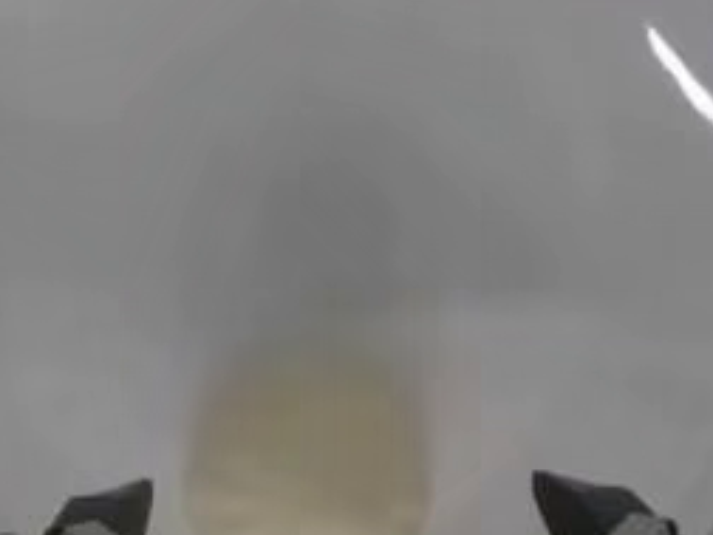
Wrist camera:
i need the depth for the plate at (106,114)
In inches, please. roughly 10.8 inches
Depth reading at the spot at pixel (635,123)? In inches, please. roughly 12.4 inches
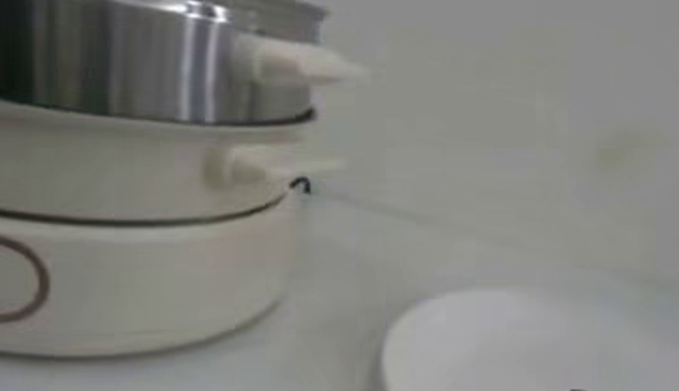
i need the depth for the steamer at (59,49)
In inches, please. roughly 12.6 inches
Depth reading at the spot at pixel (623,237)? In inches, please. roughly 27.1 inches
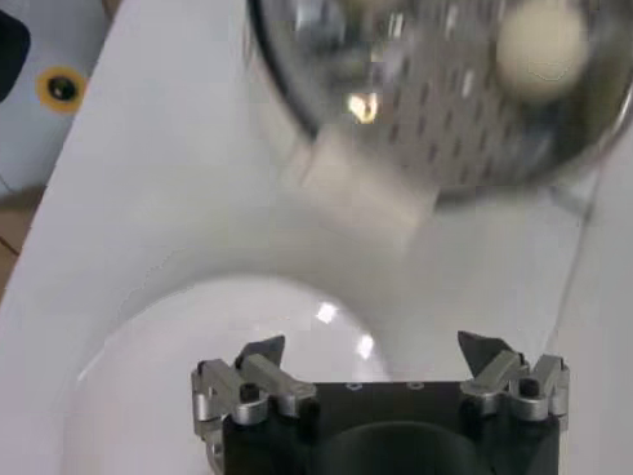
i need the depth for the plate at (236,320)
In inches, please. roughly 16.7 inches
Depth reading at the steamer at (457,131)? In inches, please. roughly 13.1 inches
